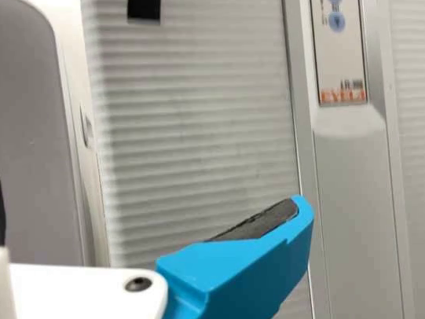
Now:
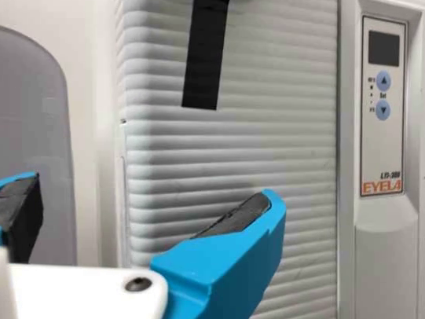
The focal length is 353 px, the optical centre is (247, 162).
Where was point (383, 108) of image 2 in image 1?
[337, 20]
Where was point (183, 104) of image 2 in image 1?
[128, 16]
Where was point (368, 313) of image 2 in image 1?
[338, 220]
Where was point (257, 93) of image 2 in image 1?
[200, 8]
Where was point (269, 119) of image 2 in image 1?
[215, 31]
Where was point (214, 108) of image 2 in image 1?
[159, 22]
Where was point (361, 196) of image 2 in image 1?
[320, 105]
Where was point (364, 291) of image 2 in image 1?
[331, 197]
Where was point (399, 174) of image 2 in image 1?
[362, 84]
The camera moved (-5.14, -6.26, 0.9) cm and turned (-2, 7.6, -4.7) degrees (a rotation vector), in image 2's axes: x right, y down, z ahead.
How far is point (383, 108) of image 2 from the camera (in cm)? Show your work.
In image 1: (337, 20)
Lens distortion: small
With the camera's turn undone = (337, 20) rotated by (2, -7.6, 4.7) degrees = (301, 15)
Shift in y = 15 - 108 = -93 px
Pixels from centre = 15 - 162 = -147 px
Depth = (focal length × move down - pixels from centre × move ahead) / shift = (353 × (-6.26) - (-147) × 0.9) / (-93) = (-2209.78 - (-132.3)) / (-93) = -2077.48 / (-93) = 22.3 cm
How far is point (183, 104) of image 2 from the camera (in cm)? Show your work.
In image 1: (128, 16)
Lens distortion: small
With the camera's turn undone = (128, 16) rotated by (2, -7.6, 4.7) degrees = (85, -19)
Shift in y = -19 - 104 = -123 px
Pixels from centre = -19 - 162 = -181 px
Depth = (focal length × move down - pixels from centre × move ahead) / shift = (353 × (-6.26) - (-181) × 0.9) / (-123) = (-2209.78 - (-162.9)) / (-123) = -2046.88 / (-123) = 16.6 cm
